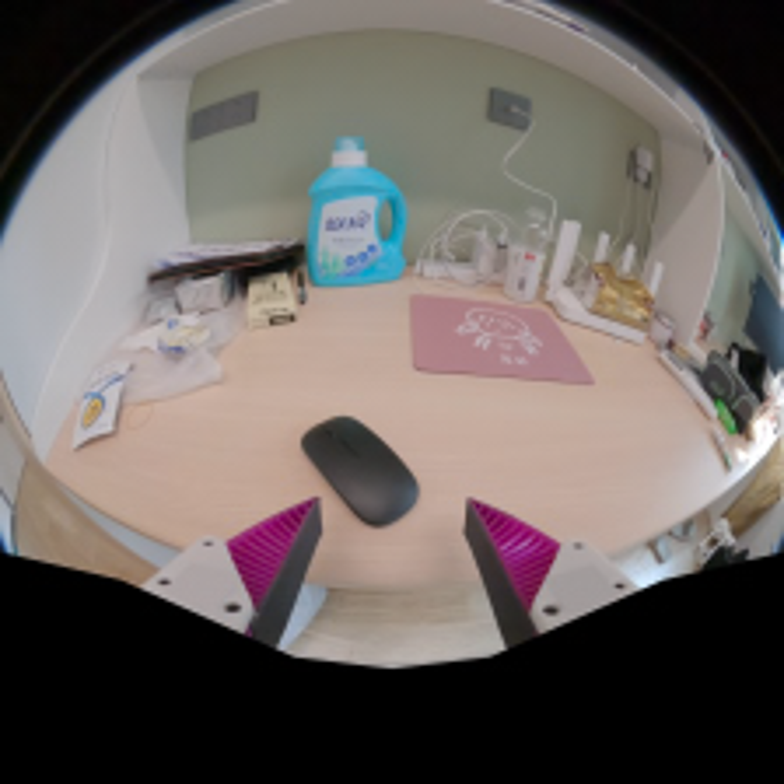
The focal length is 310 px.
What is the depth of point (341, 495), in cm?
22.1
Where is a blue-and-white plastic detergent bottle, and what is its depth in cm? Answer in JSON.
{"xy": [348, 246], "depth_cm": 47.4}
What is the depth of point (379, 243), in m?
0.495
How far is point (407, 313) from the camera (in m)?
0.460
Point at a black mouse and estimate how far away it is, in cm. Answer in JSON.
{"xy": [379, 488], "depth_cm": 21.9}
